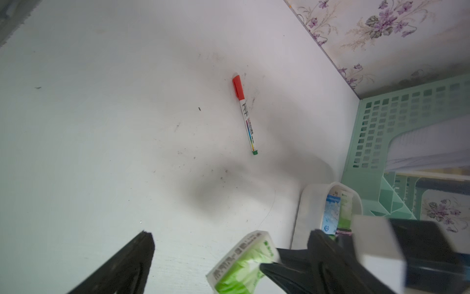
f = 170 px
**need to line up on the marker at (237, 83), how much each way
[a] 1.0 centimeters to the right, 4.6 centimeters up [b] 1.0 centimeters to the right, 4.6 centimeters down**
a

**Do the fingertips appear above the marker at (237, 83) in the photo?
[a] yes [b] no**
b

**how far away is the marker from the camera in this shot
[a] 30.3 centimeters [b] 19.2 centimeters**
a

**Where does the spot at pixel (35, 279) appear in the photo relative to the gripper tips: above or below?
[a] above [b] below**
b

